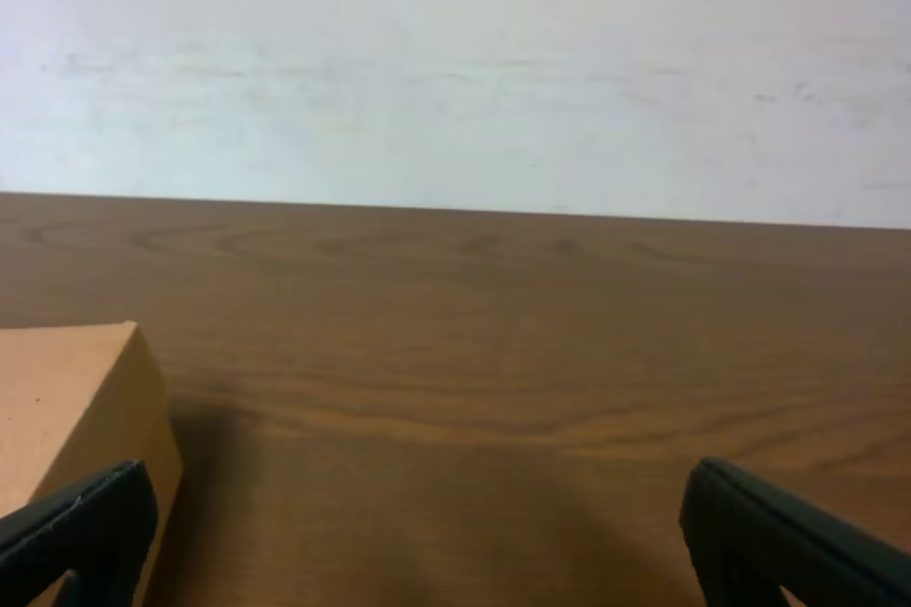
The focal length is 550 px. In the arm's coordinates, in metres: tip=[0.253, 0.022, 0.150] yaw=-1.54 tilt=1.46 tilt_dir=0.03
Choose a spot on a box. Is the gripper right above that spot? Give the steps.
Box: at (21, 407)
Where the gripper would land: below the picture
Gap right in the picture ≈ -0.141 m
Gap up in the picture ≈ 0.081 m
Picture right, in the arm's axes = (cos(yaw), sin(yaw)) = (cos(-1.54), sin(-1.54)) = (0.031, -1.000)
Picture up, in the arm's axes = (-sin(yaw), cos(yaw)) = (1.000, 0.031)
Move = gap right × picture right + gap up × picture up = -0.141 × (0.031, -1.000) + 0.081 × (1.000, 0.031) = (0.077, 0.144) m
New position = tip + move = (0.253, 0.022) + (0.077, 0.144) = (0.330, 0.166) m
Length of the move = √(0.077² + 0.144²) = 0.163 m
Lined up (within 0.02 m)? 0.163 ≥ 0.02, so no
